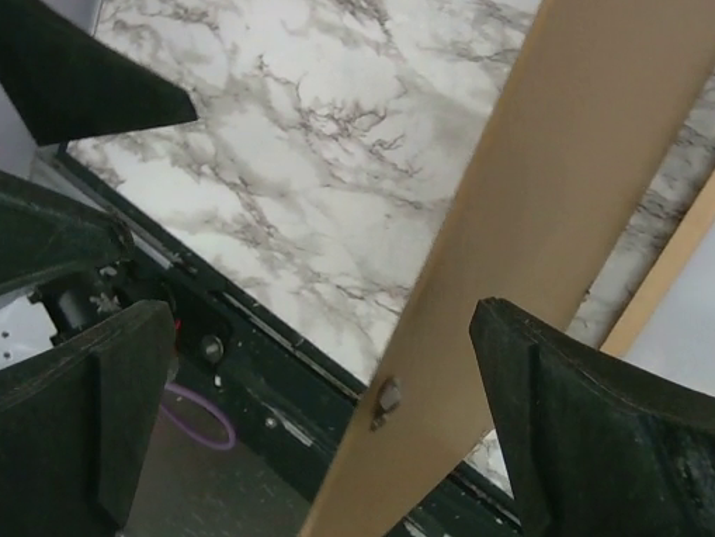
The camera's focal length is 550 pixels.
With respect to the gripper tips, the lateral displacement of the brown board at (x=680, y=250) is 22 cm to the right.
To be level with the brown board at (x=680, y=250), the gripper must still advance 14 cm.
